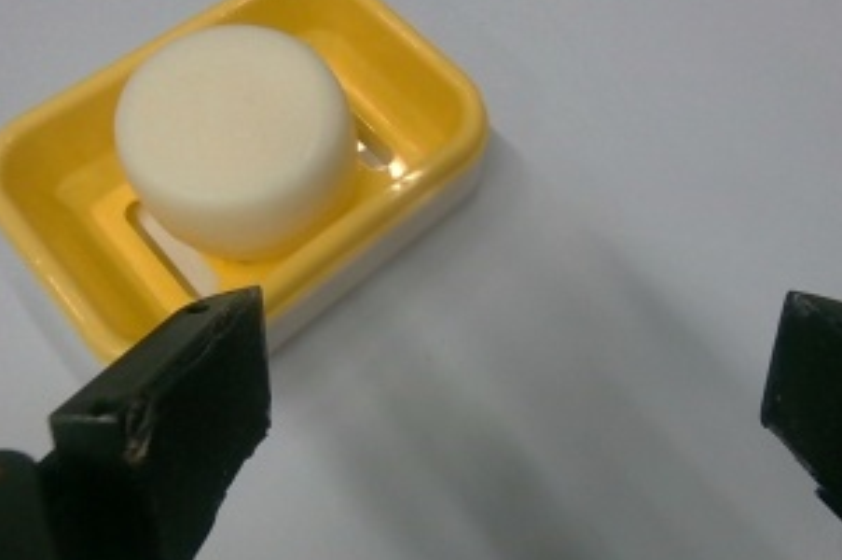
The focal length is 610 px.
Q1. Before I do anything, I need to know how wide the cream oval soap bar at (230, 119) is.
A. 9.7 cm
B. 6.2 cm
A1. B

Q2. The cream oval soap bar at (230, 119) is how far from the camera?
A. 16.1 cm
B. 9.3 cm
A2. A

